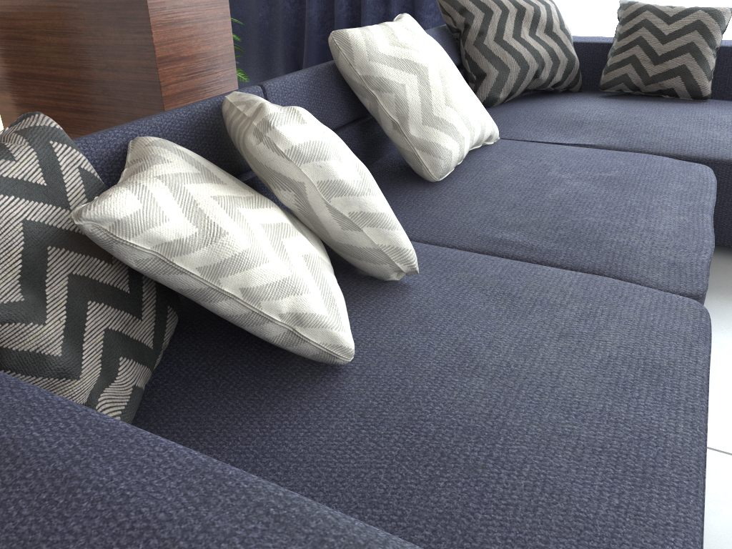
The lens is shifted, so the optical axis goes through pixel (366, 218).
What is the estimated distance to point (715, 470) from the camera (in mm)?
1125

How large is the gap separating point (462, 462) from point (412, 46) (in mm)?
1216

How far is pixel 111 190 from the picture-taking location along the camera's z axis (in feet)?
2.57

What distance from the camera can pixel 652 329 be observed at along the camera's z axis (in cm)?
100

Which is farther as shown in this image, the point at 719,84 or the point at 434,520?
the point at 719,84

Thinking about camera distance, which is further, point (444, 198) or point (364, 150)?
point (364, 150)

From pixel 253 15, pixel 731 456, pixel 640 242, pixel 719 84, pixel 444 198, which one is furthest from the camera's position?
pixel 253 15

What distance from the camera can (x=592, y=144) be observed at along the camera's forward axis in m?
1.95

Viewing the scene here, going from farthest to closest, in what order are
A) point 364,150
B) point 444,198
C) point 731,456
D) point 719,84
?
point 719,84
point 364,150
point 444,198
point 731,456

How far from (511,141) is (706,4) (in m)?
1.65

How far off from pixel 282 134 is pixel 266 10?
10.7 ft

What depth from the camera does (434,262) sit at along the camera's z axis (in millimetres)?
1233

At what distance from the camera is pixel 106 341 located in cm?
76

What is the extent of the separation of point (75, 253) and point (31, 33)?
228 cm

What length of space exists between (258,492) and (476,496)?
1.02ft

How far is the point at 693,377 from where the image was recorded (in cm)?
89

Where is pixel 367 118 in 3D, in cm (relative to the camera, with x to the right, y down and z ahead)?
(0, -28, 179)

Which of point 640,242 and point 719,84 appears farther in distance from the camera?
point 719,84

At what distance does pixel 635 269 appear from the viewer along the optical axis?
3.94ft

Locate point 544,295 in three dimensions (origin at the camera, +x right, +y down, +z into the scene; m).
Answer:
(0.31, 0.14, 1.10)

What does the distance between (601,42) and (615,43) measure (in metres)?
0.13

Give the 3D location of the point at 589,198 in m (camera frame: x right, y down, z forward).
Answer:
(0.53, -0.05, 1.49)

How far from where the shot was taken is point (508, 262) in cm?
124
